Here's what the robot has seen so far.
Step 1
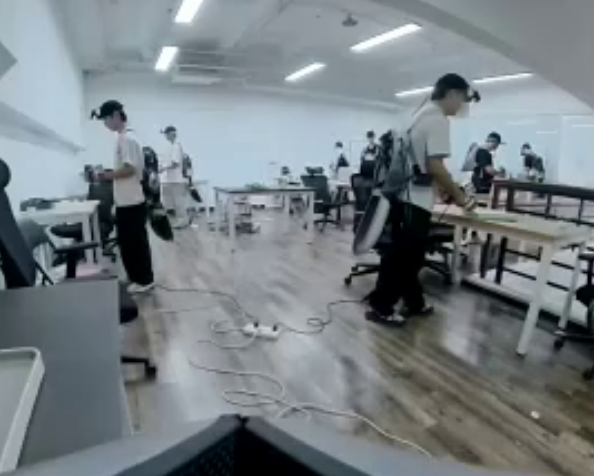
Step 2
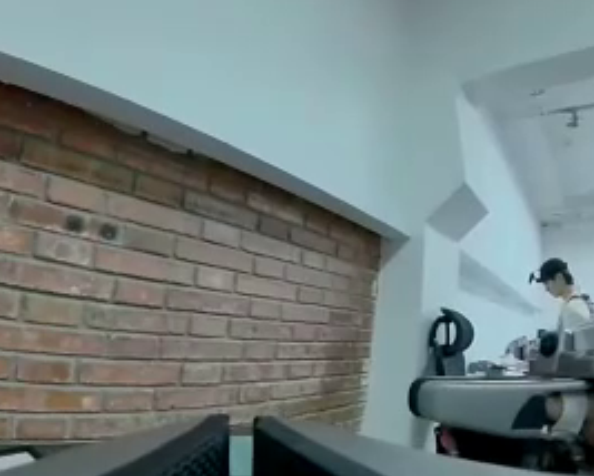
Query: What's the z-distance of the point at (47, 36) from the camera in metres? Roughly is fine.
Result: 0.4 meters
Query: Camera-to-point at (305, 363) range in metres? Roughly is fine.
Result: 1.0 meters
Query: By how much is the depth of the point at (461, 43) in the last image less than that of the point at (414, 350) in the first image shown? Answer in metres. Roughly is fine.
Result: 0.5 meters
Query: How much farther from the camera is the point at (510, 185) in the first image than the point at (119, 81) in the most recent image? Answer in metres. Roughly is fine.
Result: 2.2 meters
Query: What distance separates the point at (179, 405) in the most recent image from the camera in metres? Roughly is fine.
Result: 0.7 meters
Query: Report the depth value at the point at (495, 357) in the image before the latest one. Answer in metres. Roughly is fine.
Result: 1.8 meters
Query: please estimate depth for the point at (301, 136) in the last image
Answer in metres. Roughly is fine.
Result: 0.9 meters
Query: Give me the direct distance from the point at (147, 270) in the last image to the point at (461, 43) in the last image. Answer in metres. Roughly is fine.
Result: 1.6 meters
